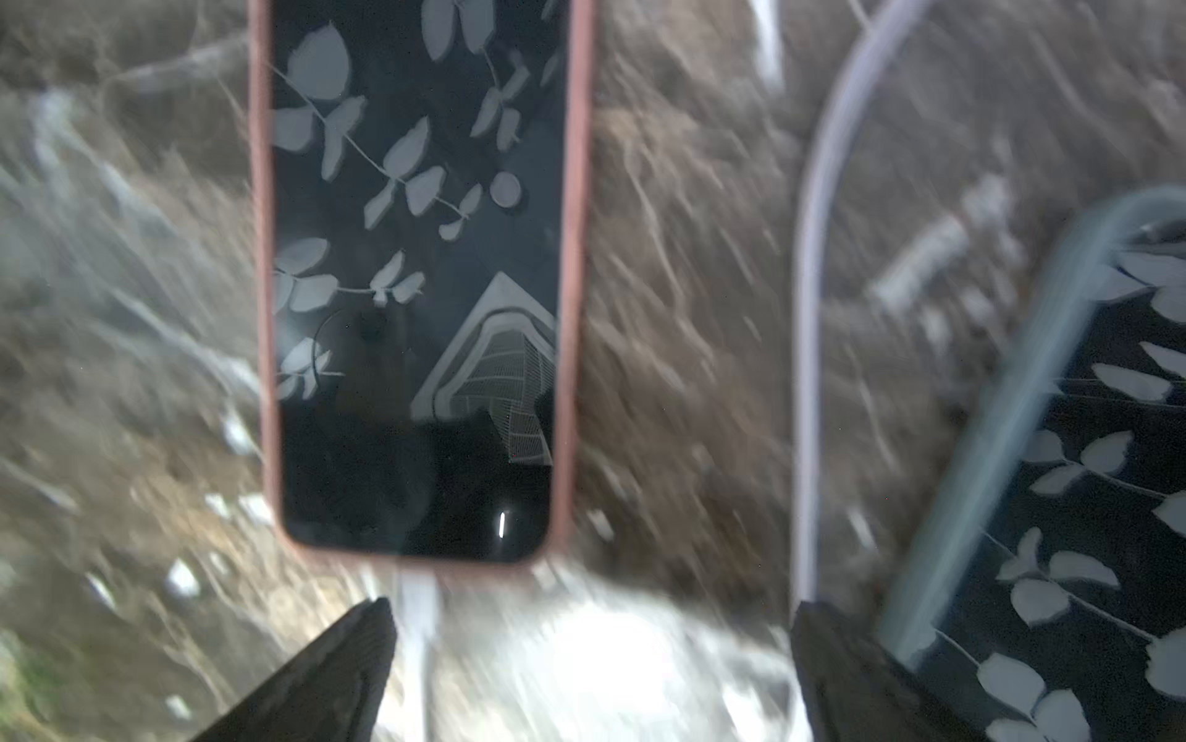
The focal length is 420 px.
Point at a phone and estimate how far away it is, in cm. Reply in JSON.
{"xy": [422, 104], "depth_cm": 10.0}
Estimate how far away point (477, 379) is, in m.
0.104
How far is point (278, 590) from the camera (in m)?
0.118
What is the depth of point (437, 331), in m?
0.104
